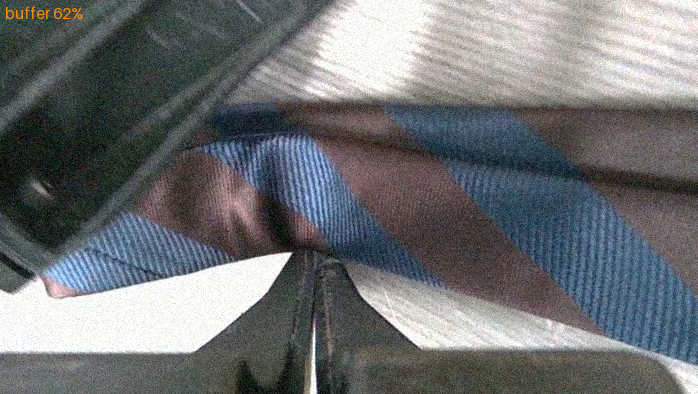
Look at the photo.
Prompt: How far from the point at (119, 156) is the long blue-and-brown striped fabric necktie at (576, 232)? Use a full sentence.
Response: The straight-line distance between the long blue-and-brown striped fabric necktie at (576, 232) and the point at (119, 156) is 9.0 centimeters.

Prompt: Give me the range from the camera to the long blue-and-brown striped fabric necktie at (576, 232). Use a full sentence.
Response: Measured from the camera, the long blue-and-brown striped fabric necktie at (576, 232) is 11.3 centimeters away.

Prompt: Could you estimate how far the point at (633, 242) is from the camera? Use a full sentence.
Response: The camera is separated from the point at (633, 242) by 10.9 centimeters.

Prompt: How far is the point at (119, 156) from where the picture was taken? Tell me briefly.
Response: The point at (119, 156) is at a depth of 9.5 centimeters.

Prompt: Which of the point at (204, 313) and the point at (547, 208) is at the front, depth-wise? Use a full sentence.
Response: Between the point at (204, 313) and the point at (547, 208), the lens is nearest to the point at (547, 208).

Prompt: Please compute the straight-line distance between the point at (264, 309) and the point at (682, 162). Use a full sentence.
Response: A straight line from the point at (264, 309) to the point at (682, 162) would be 8.2 centimeters long.

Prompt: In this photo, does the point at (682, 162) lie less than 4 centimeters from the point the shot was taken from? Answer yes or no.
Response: No.

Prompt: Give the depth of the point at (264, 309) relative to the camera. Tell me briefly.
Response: The point at (264, 309) is at a depth of 10.0 centimeters.

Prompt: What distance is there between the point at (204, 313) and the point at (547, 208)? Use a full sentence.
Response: Going straight from the point at (204, 313) to the point at (547, 208) covers 11.7 centimeters.

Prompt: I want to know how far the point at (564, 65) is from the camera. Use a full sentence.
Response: Relative to the camera, the point at (564, 65) sits at a depth of 10.9 centimeters.

